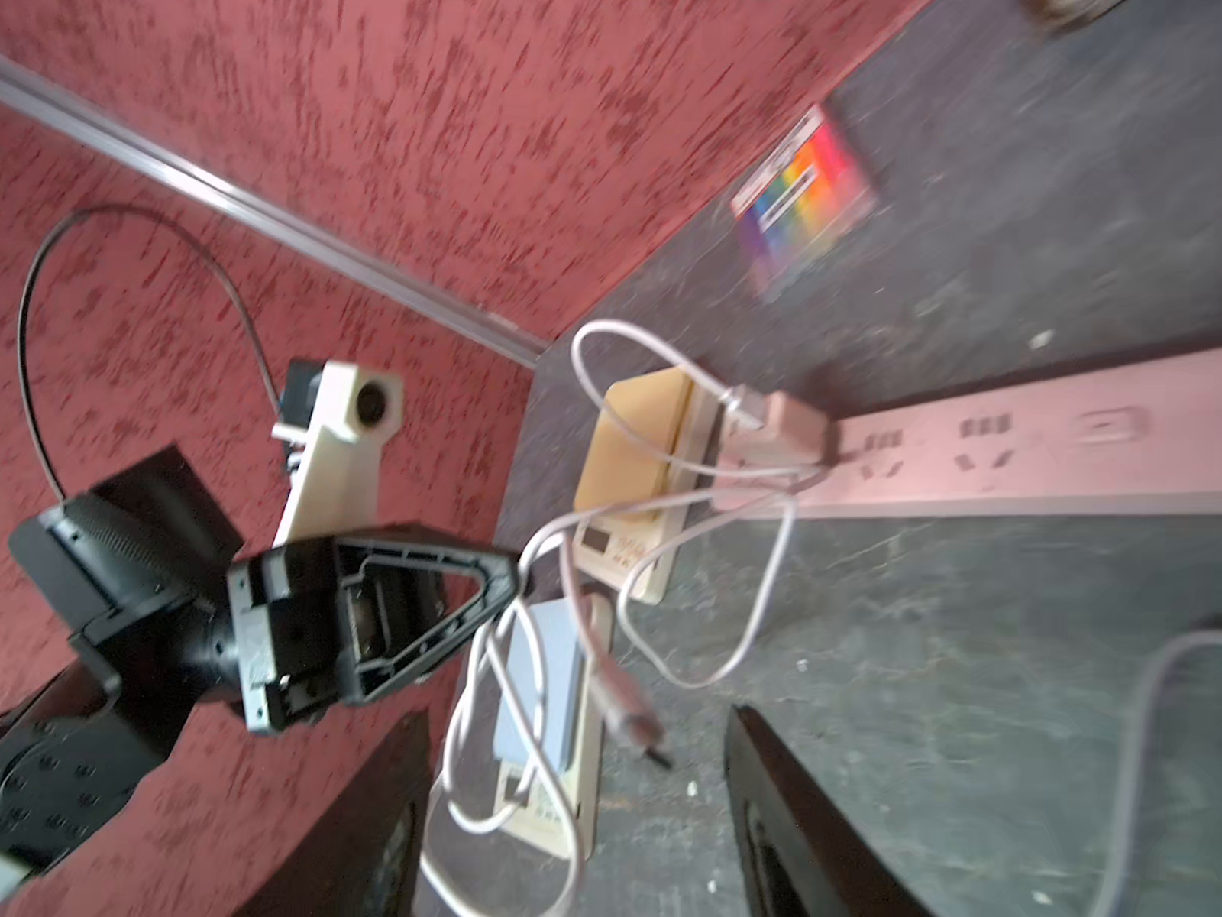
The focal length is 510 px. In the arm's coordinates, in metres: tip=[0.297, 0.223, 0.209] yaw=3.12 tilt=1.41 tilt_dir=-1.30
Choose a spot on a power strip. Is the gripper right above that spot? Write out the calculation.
Power strip: pixel (1156, 456)
Going straight down, the gripper lands at: (1102, 853)
Gap right in the picture ~ 0.080 m
Gap up in the picture ~ 0.084 m
Picture right, in the arm's axes = (cos(yaw), sin(yaw)) = (cos(3.12), sin(3.12)) = (-1.000, 0.022)
Picture up, in the arm's axes = (-sin(yaw), cos(yaw)) = (-0.022, -1.000)
Move = gap right * picture right + gap up * picture up = 0.080 * (-1.000, 0.022) + 0.084 * (-0.022, -1.000) = (-0.082, -0.082) m
New position = tip + move = (0.297, 0.223) + (-0.082, -0.082) = (0.215, 0.141) m
Distance to move = sqrt((-0.082)**2 + (-0.082)**2) = 0.116 m
Lined up (within 0.02 m)? 0.116 >= 0.02, so no
